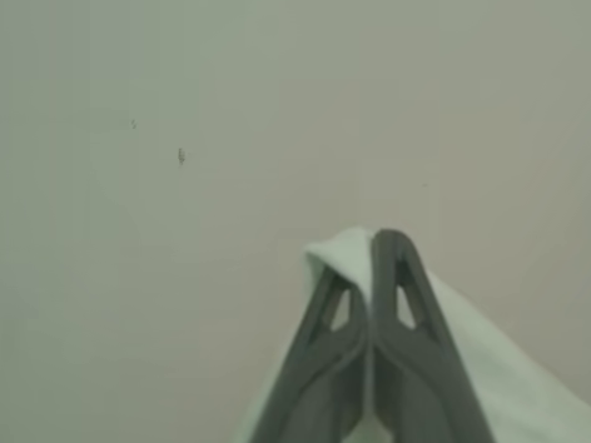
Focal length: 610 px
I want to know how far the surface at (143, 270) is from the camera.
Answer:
39.7 centimeters
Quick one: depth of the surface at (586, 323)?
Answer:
50.9 centimeters
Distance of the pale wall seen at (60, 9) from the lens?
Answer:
35.5 centimeters
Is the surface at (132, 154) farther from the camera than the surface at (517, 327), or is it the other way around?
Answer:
The surface at (517, 327)
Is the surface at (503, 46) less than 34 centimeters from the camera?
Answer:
Nope
